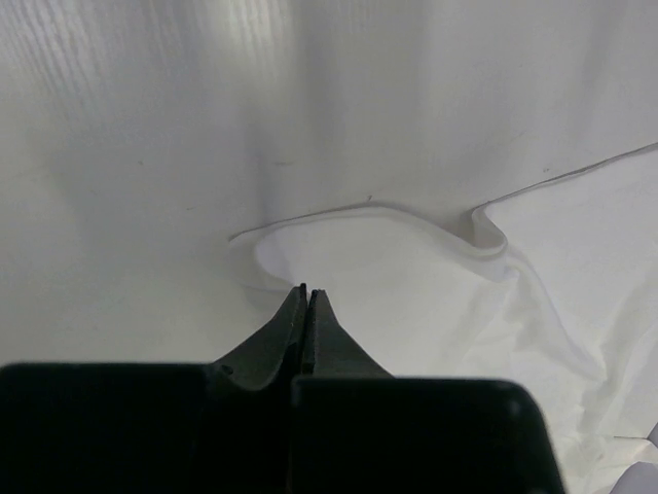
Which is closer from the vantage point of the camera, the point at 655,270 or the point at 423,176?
the point at 423,176

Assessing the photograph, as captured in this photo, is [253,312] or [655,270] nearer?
[253,312]

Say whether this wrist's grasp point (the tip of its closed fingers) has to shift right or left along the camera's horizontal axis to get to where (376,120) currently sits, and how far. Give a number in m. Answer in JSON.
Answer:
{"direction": "right", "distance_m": 0.030}

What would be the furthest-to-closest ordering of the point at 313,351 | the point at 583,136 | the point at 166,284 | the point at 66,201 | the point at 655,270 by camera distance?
the point at 655,270, the point at 583,136, the point at 166,284, the point at 66,201, the point at 313,351

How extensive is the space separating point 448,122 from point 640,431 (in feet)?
1.844

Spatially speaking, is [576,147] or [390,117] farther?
[576,147]

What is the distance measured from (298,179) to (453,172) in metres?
0.089

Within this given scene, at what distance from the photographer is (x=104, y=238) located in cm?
19.1

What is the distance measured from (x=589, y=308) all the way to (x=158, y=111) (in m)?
0.351

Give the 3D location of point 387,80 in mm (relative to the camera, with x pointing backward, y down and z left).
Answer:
(-187, -79, -28)

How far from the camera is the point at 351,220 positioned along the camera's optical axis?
0.223 meters

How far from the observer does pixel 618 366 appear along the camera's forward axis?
0.405m

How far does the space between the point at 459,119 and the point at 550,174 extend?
82 millimetres

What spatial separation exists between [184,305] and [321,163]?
0.358 feet

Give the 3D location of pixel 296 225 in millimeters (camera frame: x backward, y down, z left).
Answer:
(-216, -13, 17)

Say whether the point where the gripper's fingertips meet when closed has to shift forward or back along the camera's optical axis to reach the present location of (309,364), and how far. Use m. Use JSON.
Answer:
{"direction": "back", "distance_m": 0.069}

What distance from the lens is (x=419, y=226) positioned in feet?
0.782

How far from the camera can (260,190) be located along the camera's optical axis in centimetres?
20.0

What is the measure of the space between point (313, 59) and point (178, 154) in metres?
0.073

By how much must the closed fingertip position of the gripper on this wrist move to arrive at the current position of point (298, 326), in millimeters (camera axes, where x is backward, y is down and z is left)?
(46, 2, 2)

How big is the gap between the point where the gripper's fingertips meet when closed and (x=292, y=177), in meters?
0.075

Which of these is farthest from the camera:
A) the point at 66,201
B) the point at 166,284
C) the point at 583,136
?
the point at 583,136

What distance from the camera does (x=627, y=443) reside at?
1.752 feet

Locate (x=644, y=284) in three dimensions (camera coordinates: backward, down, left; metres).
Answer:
(-0.338, 0.030, -0.269)

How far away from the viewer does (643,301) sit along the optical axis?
351 mm

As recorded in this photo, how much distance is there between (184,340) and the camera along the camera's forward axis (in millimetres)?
237

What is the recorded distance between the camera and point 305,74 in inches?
6.92
